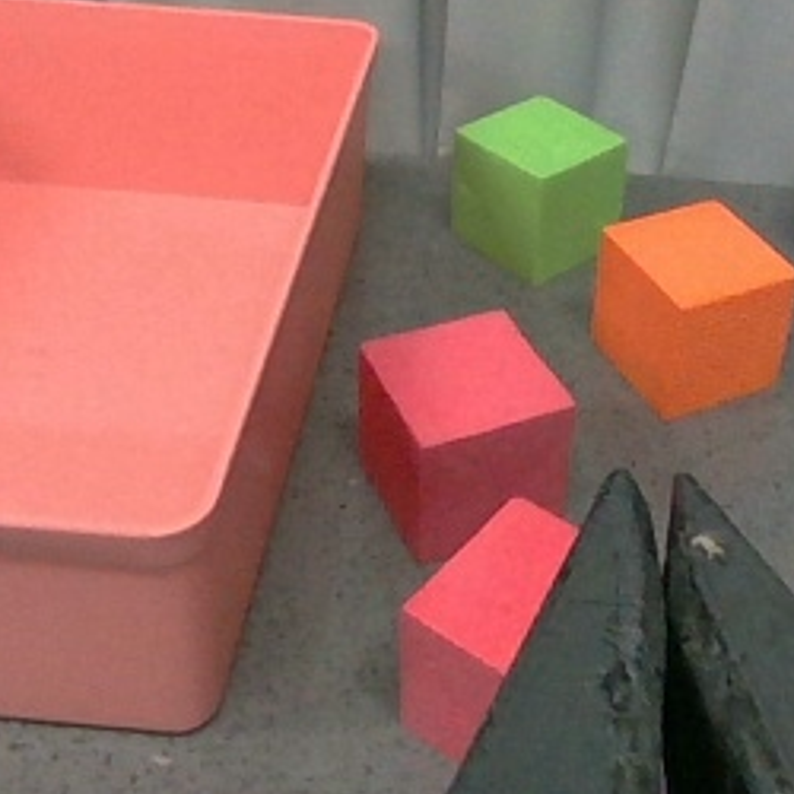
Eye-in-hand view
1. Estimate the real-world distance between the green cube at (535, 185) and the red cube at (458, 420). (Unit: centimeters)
17.4 cm
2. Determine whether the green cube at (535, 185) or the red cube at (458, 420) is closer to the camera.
the red cube
